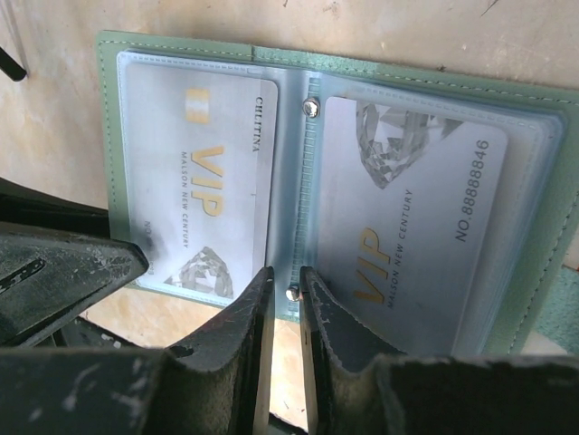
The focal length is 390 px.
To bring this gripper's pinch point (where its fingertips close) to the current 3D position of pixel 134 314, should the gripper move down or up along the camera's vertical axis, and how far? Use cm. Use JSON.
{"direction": "down", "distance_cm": 4.3}

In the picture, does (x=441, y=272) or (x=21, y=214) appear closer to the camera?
(x=441, y=272)

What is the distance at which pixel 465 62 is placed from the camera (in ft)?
0.323

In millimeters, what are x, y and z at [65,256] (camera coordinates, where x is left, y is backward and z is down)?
(82, -143, 14)

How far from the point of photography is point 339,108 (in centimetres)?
11.8

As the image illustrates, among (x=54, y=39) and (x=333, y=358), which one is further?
(x=54, y=39)

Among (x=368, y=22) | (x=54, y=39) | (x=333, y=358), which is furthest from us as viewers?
(x=54, y=39)

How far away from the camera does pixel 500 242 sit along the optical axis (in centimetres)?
10.4

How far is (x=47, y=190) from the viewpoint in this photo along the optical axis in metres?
0.280

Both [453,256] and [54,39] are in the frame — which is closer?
[453,256]

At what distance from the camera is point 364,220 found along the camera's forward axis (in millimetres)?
125

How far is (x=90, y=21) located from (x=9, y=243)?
115 millimetres

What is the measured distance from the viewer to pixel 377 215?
0.121 metres

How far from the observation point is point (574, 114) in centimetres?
8.8

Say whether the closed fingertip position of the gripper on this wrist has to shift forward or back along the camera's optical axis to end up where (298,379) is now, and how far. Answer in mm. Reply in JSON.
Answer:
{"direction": "forward", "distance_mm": 30}

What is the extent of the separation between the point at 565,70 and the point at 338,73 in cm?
5.8

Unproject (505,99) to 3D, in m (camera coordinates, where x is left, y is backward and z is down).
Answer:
(-0.054, -0.095, -0.029)

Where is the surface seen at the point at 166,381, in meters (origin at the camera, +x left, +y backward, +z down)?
(0.011, -0.035, 0.015)

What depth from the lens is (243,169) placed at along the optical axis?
13.6 centimetres

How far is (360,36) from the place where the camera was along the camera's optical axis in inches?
4.44

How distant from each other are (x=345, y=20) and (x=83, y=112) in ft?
0.546

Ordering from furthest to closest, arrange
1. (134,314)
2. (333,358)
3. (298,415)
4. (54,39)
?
(134,314) → (54,39) → (298,415) → (333,358)

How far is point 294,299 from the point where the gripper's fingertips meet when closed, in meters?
0.011

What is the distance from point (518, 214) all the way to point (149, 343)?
23.6 cm

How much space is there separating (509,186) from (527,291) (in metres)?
0.031

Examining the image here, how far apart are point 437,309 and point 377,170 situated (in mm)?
47

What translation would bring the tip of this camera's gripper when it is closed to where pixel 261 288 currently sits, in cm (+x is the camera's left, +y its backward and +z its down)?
(0.8, 3.3, -0.1)
